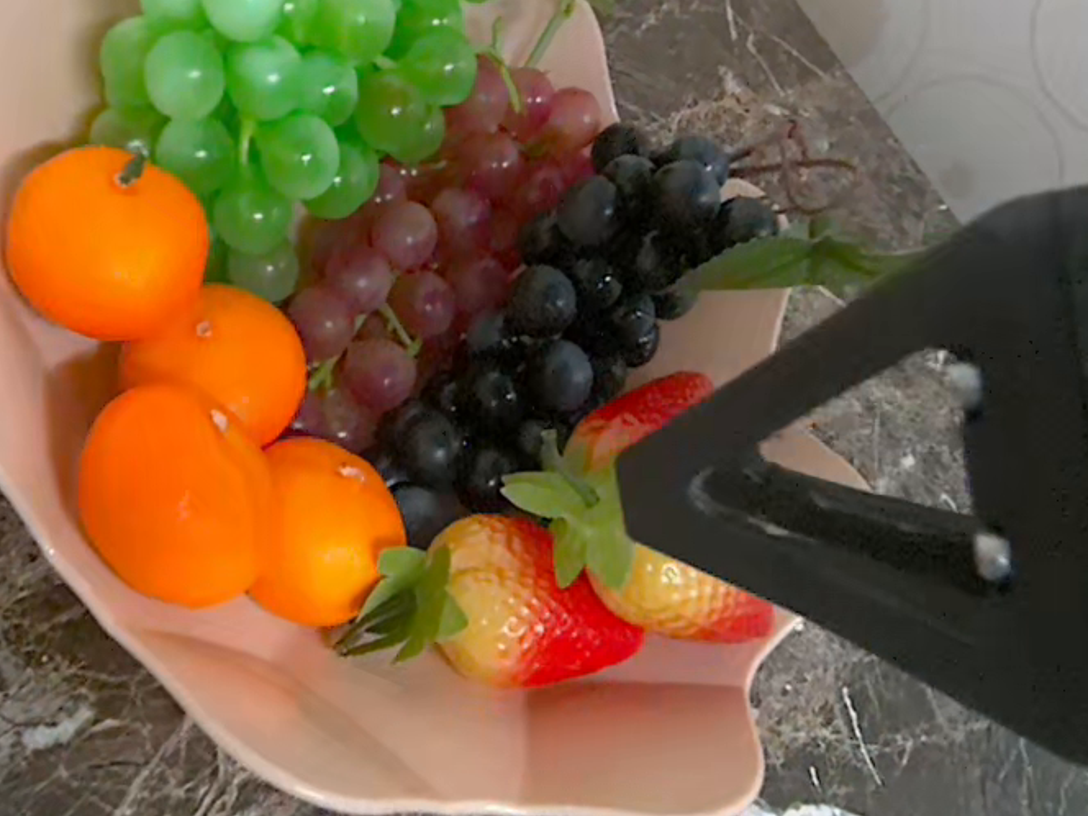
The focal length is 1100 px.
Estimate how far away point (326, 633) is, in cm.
25.3
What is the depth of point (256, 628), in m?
0.24
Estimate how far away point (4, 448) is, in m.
0.20
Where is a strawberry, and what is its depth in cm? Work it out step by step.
Pixel: (471, 593)
Edge pixels: (382, 575), (641, 631)
Apparent span = √((641 - 382)² + (631 - 575)²) = 265 px
Physical span ≈ 6.3 cm
Depth = focal length × physical span / apparent span = 1100 × 6.3 / 265 = 26.2 cm
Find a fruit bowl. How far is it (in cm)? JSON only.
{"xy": [634, 743], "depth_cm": 24.0}
